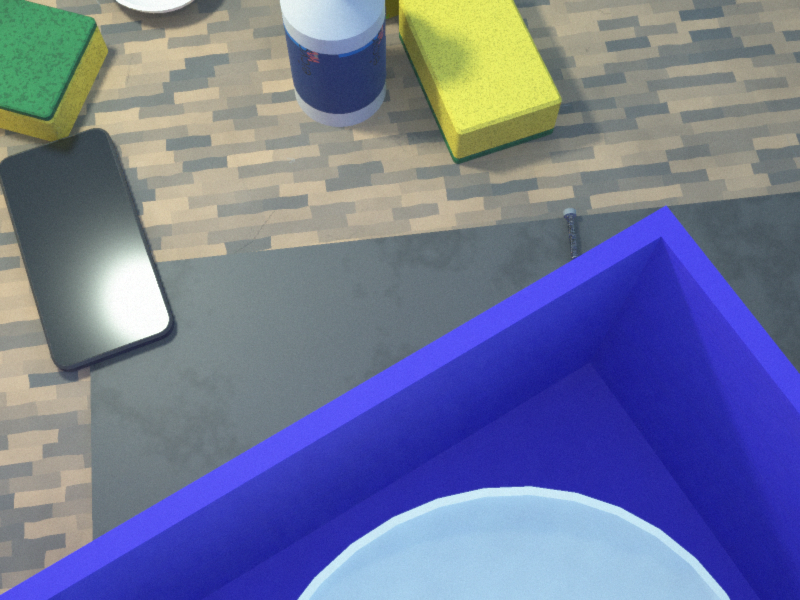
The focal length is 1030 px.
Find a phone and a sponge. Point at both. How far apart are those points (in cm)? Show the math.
Phone: pixel (84, 250), depth ≈ 59.9 cm
Sponge: pixel (478, 74), depth ≈ 61.2 cm
Difference in the image plane ≈ 25.3 cm
Depth difference = 61.2 − 59.9 = 1.3 cm
Total distance = √(difference in the image plane² + depth difference²) = √(25.3² + 1.3²) = 25.3 cm
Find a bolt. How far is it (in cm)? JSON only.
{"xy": [571, 230], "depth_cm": 60.8}
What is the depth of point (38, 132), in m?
0.63
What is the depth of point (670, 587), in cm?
39.9
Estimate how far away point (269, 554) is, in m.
0.53
